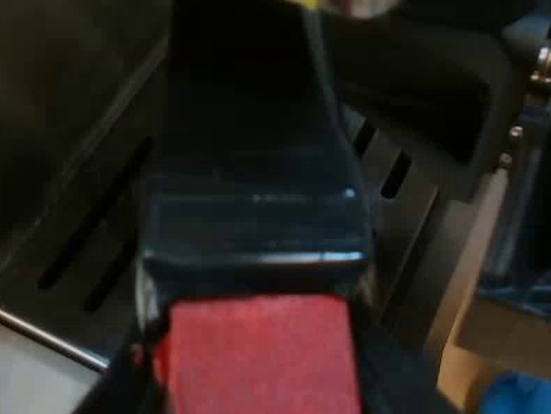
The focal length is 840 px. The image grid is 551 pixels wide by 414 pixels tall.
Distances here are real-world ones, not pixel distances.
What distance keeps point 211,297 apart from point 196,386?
1.0 centimetres

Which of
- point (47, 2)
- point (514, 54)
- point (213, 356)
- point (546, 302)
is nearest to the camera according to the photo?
point (213, 356)

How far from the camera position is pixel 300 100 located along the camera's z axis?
0.106m

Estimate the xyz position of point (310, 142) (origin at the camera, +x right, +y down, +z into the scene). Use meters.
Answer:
(0.004, -0.008, 0.100)

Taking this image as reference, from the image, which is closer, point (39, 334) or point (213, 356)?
point (213, 356)

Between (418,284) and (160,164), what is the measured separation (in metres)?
0.178

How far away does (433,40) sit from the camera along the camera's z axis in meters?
0.186

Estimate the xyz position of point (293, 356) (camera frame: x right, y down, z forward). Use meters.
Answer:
(0.002, 0.015, 0.087)

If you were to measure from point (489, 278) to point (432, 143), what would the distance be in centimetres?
5.2

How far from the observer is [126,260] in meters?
0.256

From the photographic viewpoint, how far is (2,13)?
0.210 metres

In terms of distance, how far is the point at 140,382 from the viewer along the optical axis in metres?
0.095

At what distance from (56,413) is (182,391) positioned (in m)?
0.162

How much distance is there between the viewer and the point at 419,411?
0.295 feet

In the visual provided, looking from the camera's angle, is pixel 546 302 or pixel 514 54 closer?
pixel 546 302

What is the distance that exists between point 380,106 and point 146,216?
4.86 inches

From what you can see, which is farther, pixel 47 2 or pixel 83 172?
pixel 83 172

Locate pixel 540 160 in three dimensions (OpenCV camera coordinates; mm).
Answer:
(52, -9, 169)

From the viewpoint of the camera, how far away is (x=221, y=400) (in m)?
0.083

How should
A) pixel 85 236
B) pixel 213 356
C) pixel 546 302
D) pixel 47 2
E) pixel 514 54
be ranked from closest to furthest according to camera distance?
1. pixel 213 356
2. pixel 546 302
3. pixel 514 54
4. pixel 47 2
5. pixel 85 236

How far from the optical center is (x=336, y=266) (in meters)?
0.090

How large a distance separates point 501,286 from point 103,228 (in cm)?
14.2

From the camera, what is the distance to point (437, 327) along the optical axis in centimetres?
26.2
